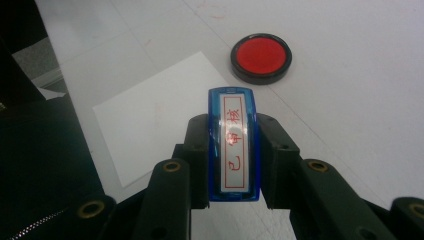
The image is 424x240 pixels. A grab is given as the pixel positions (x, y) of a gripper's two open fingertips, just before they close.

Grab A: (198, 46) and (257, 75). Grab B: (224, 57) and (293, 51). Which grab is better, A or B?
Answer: B

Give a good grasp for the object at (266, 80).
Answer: [[222, 58], [299, 64]]

